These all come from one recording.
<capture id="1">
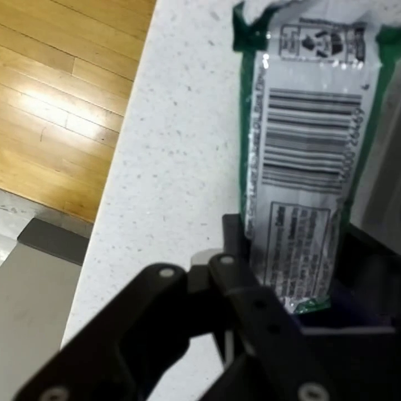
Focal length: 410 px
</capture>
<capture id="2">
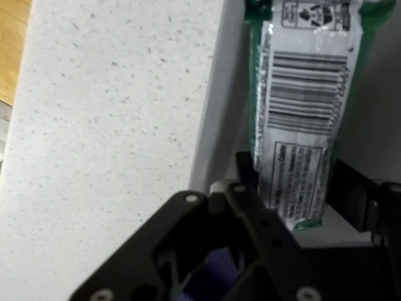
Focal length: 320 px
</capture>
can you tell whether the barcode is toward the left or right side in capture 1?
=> right
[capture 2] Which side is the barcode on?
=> right
